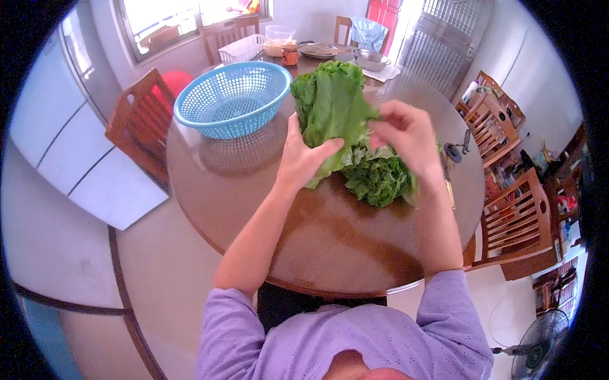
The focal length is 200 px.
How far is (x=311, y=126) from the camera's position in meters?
0.283

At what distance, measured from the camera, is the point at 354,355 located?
0.528 ft

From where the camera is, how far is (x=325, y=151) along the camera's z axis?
0.890 feet

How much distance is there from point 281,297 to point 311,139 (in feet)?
1.484

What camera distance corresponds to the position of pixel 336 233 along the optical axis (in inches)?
19.51

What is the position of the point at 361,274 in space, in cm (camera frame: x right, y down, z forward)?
(17.4, 19.6, 47.9)

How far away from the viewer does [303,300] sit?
1.677ft

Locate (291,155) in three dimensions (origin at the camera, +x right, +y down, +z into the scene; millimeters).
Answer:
(-9, -69, 281)

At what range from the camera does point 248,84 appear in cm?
53.8

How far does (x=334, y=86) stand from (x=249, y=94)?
0.414 m

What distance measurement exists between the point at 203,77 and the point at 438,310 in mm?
799

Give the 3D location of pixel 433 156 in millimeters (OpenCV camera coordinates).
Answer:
(173, -58, 198)

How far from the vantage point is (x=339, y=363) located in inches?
6.15

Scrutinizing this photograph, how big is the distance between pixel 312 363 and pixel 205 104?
69.0 centimetres

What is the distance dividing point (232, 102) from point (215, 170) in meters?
0.227

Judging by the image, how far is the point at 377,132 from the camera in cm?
24.1

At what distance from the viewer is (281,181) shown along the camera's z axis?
0.932 ft
